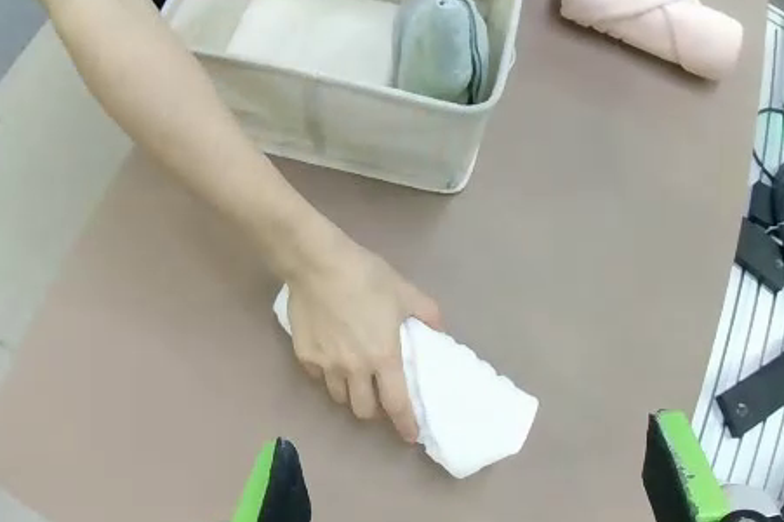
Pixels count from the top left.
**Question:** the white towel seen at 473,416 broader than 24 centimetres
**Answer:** nope

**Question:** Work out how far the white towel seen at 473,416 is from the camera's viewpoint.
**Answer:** around 453 millimetres

